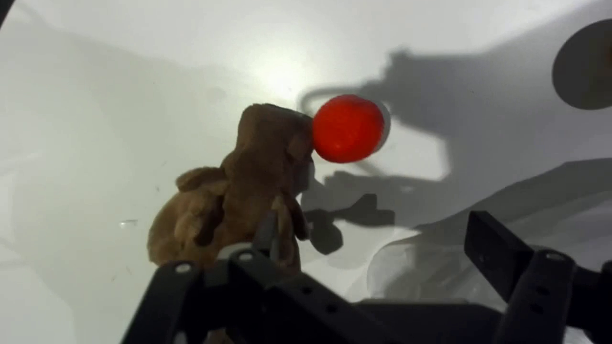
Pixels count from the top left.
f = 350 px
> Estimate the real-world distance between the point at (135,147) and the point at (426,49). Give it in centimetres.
22.3 centimetres
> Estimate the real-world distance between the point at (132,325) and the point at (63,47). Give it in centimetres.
26.1 centimetres
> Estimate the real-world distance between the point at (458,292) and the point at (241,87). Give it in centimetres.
19.3 centimetres
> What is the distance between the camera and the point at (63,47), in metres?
0.262 metres
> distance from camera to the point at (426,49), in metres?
0.225 metres
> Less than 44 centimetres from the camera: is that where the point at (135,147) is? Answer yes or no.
Yes
